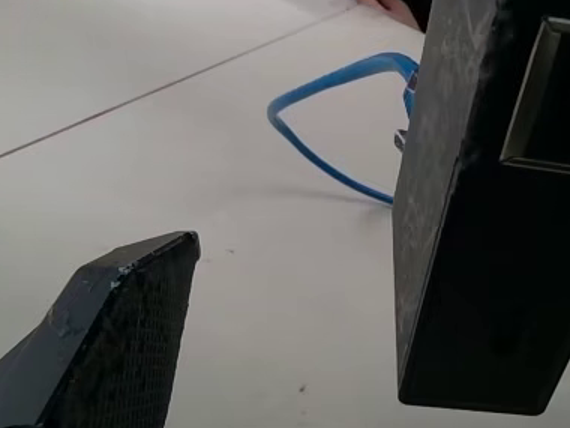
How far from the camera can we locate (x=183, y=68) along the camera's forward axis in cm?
42.4

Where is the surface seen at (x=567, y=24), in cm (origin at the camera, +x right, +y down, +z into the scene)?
(3.4, -2.3, 6.7)

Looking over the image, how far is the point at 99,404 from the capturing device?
0.222ft

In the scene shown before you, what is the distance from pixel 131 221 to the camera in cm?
28.0

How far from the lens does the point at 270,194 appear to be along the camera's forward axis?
32.4cm

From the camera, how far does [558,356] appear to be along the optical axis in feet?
0.309

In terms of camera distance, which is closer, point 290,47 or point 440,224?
point 440,224

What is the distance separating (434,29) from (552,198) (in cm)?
4.2

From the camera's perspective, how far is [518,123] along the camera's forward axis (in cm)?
7.4

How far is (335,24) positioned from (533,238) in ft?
1.913

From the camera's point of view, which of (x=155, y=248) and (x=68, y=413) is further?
(x=155, y=248)

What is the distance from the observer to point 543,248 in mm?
84

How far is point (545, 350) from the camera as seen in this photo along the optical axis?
9.4cm

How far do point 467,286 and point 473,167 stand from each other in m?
0.020

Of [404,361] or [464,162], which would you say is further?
[404,361]

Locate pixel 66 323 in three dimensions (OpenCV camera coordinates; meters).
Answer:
(-0.025, 0.013, 0.070)

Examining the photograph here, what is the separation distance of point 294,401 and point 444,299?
14.6cm
